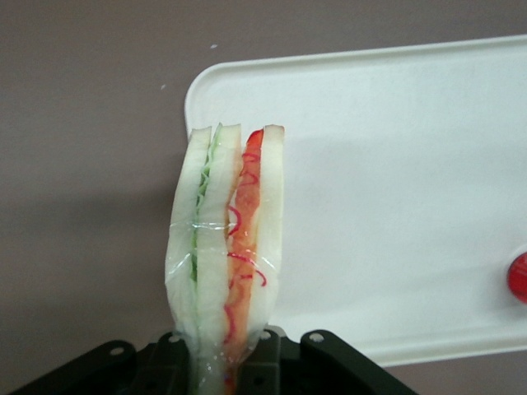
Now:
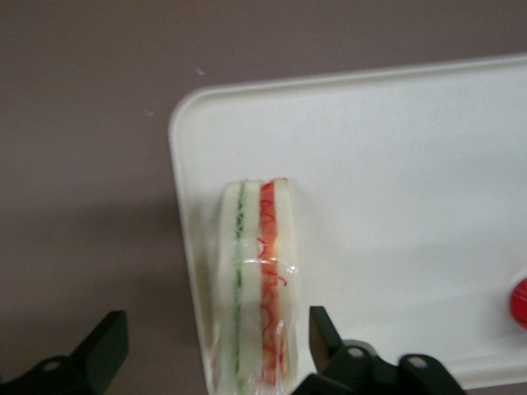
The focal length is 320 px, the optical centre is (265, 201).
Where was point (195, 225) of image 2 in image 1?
hidden
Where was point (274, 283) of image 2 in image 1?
moved
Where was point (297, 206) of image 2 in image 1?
[306, 179]
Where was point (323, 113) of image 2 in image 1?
[333, 89]
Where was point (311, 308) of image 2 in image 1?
on the gripper
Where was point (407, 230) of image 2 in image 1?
[412, 205]
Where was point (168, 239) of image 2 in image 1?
hidden
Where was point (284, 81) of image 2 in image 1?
[296, 57]
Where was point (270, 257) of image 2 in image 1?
moved
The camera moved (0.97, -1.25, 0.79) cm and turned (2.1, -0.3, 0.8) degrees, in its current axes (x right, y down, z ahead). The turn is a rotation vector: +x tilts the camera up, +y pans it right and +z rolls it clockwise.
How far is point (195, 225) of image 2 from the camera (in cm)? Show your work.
Same point in image 1: hidden, so can't triangulate
Depth ≈ 25.6 cm
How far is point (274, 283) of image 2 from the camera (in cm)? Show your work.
Same point in image 1: it moved, so can't triangulate
Depth ≈ 19.4 cm
